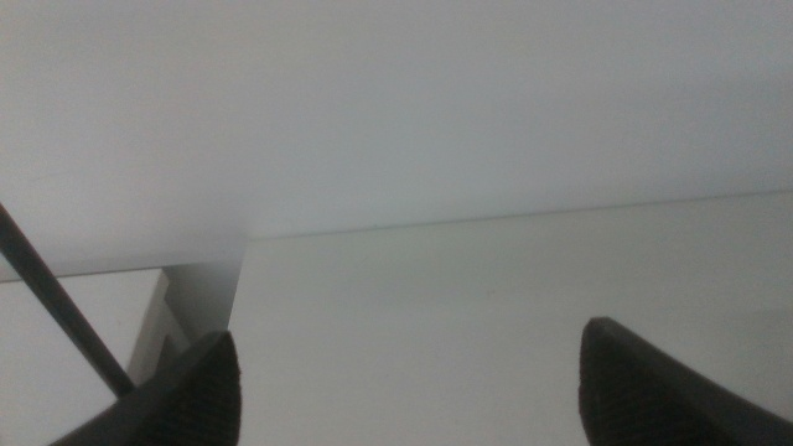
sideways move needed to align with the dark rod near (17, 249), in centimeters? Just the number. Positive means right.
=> -25.5
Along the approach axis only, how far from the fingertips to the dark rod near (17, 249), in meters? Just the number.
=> 0.243
